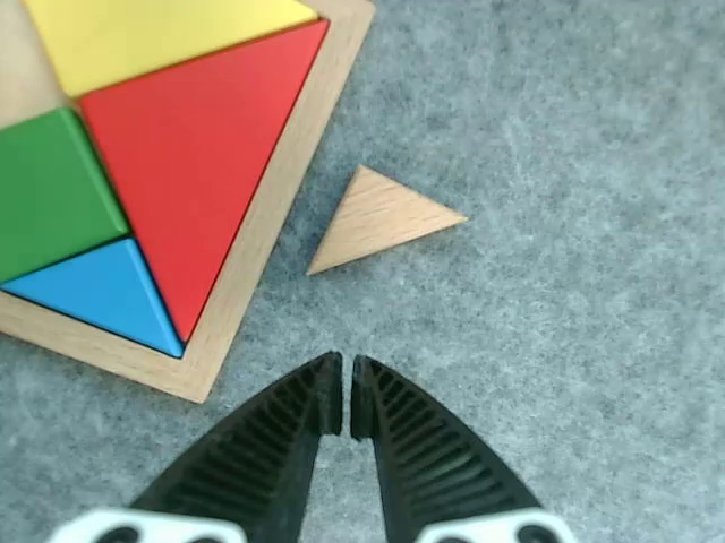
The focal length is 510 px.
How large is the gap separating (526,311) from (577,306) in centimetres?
1.6

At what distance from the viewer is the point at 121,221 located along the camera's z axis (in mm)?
134

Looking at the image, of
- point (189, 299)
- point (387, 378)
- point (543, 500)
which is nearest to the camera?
point (387, 378)

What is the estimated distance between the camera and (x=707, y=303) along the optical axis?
0.16 m

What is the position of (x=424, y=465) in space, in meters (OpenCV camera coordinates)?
(0.008, 0.034, 0.089)

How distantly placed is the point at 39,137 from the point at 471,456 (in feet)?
0.42

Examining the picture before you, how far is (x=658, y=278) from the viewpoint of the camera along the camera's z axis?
0.16 meters

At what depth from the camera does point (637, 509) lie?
16.1 cm

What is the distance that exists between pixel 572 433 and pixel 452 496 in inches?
3.58

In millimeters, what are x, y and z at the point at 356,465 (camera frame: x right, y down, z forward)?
(-6, 58, 152)

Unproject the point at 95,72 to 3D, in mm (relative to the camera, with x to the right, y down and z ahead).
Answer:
(-72, -51, 132)

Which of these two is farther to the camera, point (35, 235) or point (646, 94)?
point (646, 94)

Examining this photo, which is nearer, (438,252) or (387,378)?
(387,378)

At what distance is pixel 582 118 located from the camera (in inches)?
6.07

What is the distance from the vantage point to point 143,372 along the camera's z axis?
0.14 meters

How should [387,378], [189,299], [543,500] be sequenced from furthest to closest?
[543,500]
[189,299]
[387,378]

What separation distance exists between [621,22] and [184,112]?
130mm

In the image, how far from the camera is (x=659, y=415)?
16.1 centimetres

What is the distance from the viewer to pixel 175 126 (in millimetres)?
135

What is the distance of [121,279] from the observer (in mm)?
135

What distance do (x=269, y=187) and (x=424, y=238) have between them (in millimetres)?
47

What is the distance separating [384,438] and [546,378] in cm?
7.8
